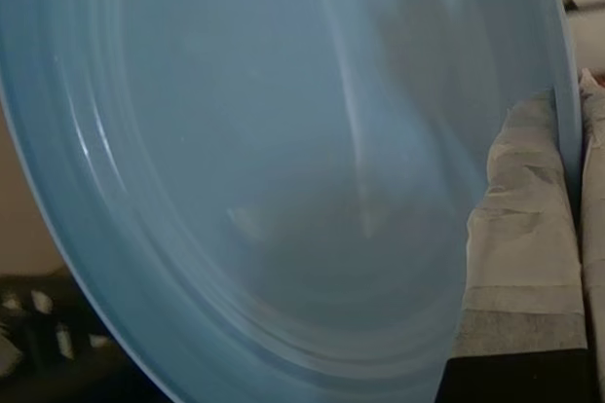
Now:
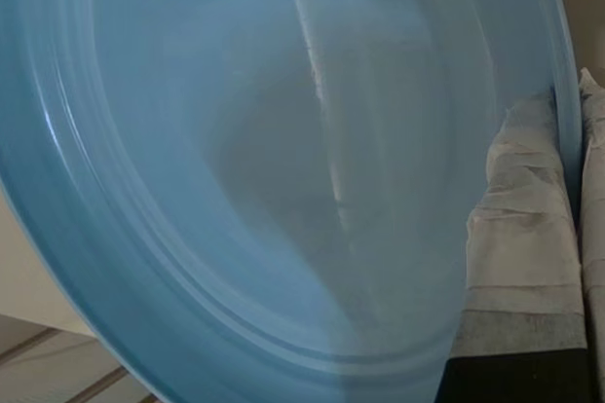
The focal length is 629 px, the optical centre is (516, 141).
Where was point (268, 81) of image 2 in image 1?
out of view
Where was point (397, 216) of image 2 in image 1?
out of view
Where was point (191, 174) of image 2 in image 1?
out of view
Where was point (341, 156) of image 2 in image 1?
out of view
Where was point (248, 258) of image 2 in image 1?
out of view
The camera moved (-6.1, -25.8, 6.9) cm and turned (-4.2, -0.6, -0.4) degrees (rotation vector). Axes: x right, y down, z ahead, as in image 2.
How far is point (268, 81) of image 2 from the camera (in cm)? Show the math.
Same point in image 1: out of view, so can't triangulate
Estimated depth ≈ 19.1 cm
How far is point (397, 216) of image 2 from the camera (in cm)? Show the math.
Same point in image 1: out of view, so can't triangulate
Estimated depth ≈ 18.5 cm
